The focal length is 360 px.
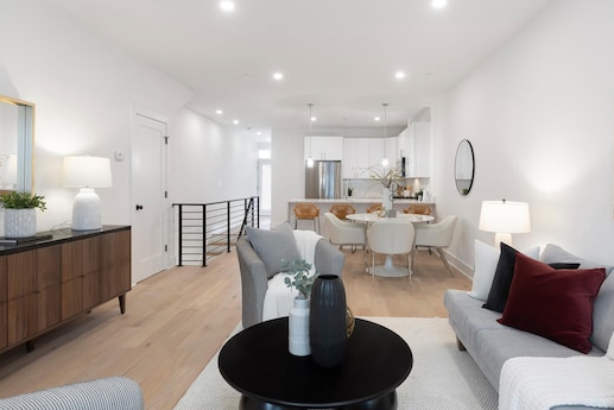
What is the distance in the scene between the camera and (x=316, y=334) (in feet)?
5.43

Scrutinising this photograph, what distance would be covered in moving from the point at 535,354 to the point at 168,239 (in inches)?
189

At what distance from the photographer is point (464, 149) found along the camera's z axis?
193 inches

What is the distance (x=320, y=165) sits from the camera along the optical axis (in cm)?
882

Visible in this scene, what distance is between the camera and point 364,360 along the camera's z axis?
1746 mm

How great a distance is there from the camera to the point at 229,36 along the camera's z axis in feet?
11.8

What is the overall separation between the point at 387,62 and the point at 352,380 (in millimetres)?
3724

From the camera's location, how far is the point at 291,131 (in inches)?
365

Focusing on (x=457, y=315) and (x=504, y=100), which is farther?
(x=504, y=100)

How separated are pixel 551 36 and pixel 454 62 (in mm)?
1478

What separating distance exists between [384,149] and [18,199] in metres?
7.37

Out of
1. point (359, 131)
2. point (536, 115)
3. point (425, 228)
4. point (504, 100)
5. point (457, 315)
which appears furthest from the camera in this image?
point (359, 131)

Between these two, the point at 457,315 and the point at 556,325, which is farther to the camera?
the point at 457,315

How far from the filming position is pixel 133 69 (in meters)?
4.30

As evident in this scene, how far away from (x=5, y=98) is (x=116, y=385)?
2608mm

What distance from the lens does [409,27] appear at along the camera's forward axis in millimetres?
3311

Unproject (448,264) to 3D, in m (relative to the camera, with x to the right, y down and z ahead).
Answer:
(2.05, 0.85, 5.20)

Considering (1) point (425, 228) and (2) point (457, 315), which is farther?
(1) point (425, 228)

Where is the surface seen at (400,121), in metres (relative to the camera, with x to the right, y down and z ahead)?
(2.14, -1.89, 8.12)

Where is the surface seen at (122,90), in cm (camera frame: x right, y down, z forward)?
(-208, -130, 418)

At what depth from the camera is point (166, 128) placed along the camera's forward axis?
5.26m

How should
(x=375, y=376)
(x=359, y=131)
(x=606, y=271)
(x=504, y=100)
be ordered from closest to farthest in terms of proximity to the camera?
(x=375, y=376) → (x=606, y=271) → (x=504, y=100) → (x=359, y=131)

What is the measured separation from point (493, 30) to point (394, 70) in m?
1.39
